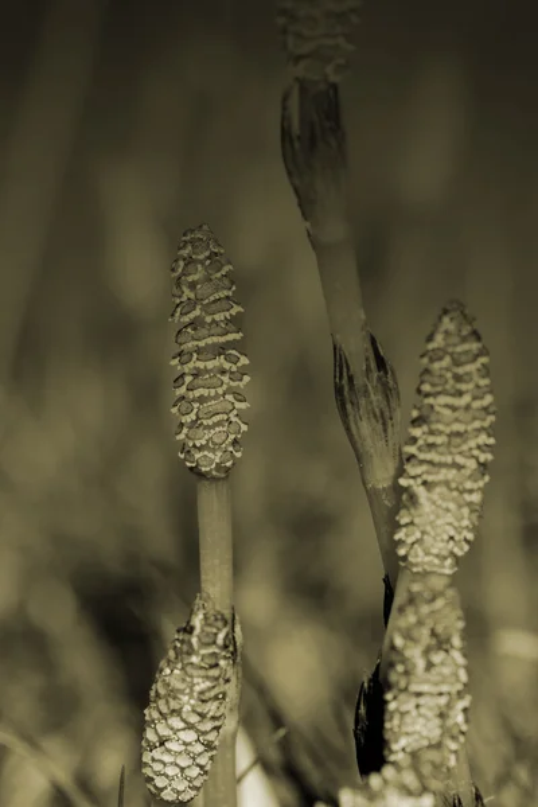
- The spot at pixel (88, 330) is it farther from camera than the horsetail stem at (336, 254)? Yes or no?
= Yes.
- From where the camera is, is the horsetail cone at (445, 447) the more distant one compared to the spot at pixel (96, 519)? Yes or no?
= No.
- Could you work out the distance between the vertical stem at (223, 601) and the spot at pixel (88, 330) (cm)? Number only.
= 4.3
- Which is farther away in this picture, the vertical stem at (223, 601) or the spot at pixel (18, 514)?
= spot at pixel (18, 514)
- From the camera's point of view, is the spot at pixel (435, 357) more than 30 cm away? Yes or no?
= No.
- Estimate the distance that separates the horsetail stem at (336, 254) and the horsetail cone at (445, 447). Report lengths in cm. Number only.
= 2.4
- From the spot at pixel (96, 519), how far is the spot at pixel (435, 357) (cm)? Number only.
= 5.9
